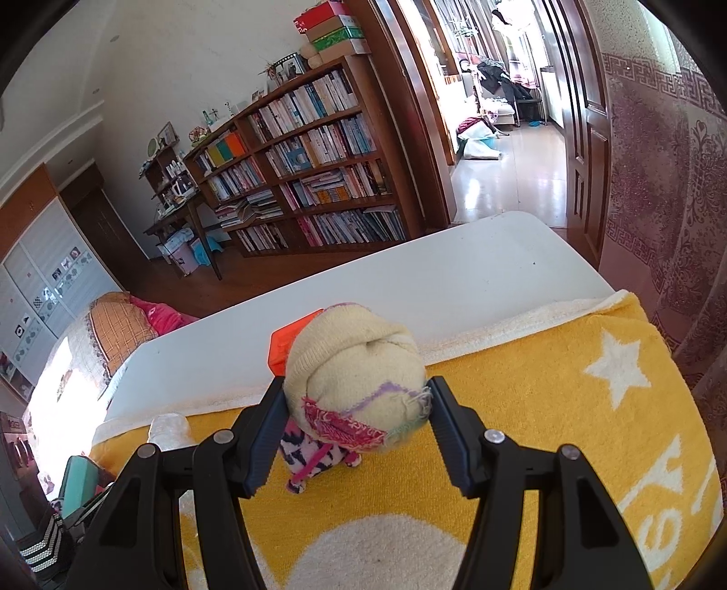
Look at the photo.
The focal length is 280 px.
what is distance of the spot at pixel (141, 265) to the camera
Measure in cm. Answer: 412.8cm
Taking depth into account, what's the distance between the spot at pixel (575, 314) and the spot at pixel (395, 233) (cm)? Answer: 144.1cm
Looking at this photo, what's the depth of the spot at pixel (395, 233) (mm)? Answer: 1542mm
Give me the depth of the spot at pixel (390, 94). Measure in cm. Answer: 105.1cm
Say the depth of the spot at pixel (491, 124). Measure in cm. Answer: 220.1cm
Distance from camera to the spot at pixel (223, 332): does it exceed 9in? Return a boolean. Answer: true
